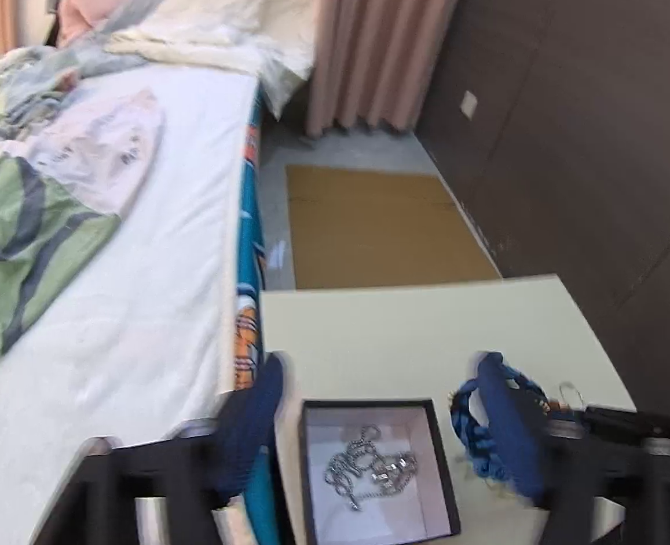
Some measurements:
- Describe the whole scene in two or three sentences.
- A two-fingered gripper reaches over a pale table that holds an open box with a silver chain inside and a blue braided band. To the left is a bed with a white sheet and rumpled bedding. Behind the table, a flat brown sheet lies on the floor between the bed and a dark wall, with a pinkish curtain at the back.
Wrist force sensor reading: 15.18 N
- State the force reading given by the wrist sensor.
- The wrist force sensor reads 15.18 N.
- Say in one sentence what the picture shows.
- The picture shows a gripper above a pale table with jewellery on it, next to a bed in a bedroom.
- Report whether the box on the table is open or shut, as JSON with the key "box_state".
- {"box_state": "open"}
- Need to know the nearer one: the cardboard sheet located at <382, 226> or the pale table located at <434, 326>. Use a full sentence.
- Between the cardboard sheet located at <382, 226> and the pale table located at <434, 326>, the one more in the foreground is the pale table.
